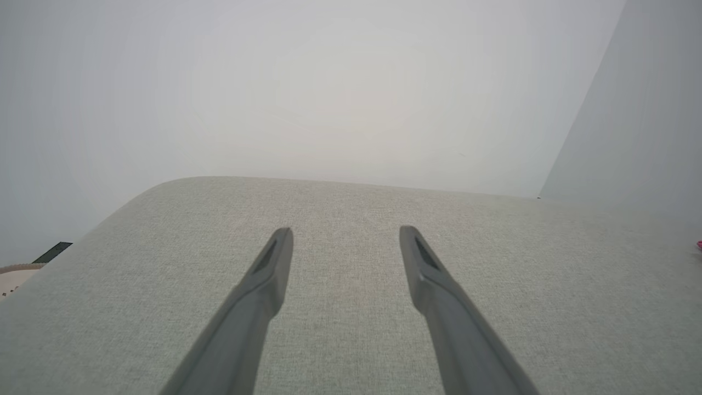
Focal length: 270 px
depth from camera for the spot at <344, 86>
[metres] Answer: Around 0.588 m.
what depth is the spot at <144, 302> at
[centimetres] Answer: About 23.2 cm.
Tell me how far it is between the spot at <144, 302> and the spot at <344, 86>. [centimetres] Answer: Close to 52.9 cm.
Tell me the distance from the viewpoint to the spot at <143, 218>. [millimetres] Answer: About 352 mm.
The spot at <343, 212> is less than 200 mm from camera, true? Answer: nope
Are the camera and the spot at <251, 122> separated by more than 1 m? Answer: nope
